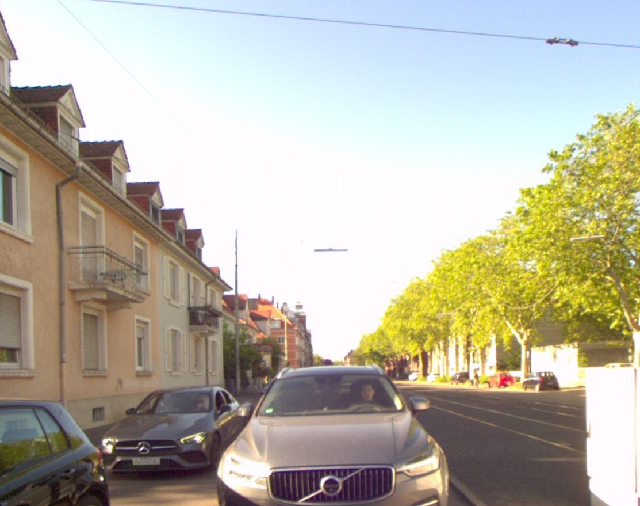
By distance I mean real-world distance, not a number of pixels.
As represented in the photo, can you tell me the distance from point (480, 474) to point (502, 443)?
3.48 metres

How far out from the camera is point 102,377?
16.0 meters

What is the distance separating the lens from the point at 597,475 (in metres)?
4.65

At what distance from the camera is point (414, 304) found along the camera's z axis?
79114 mm

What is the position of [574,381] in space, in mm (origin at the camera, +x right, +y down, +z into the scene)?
(20521, 10172, 40559)

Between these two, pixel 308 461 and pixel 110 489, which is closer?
pixel 308 461

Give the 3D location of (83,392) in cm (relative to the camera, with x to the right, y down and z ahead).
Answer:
(-689, 404, 1479)

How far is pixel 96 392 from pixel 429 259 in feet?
168

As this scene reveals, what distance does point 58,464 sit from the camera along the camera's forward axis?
3.89m

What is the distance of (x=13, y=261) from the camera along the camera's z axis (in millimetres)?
12385

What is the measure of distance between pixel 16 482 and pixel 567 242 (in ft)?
94.1

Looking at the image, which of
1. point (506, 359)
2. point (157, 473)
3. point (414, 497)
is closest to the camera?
point (414, 497)

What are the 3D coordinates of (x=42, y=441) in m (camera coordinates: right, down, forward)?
(-2.14, 1.44, 3.84)

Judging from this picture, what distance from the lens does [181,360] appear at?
2476cm

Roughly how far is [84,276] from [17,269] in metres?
3.69

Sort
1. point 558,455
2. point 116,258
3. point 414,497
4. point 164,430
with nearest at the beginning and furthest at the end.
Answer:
point 414,497, point 164,430, point 558,455, point 116,258

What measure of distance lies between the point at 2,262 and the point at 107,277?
3967 millimetres

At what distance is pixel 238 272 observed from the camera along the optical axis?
39559 millimetres

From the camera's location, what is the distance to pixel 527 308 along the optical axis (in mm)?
50957

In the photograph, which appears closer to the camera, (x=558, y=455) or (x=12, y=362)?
(x=558, y=455)

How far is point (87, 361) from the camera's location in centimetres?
1575

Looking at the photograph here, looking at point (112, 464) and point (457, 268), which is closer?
point (112, 464)

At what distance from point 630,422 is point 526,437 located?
25.2 feet
